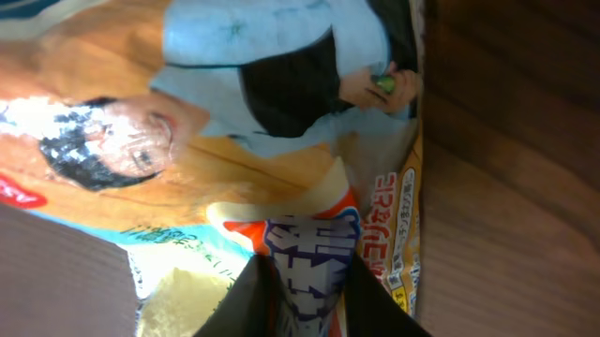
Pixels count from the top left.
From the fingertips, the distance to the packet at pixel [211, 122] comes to 5.9 cm.
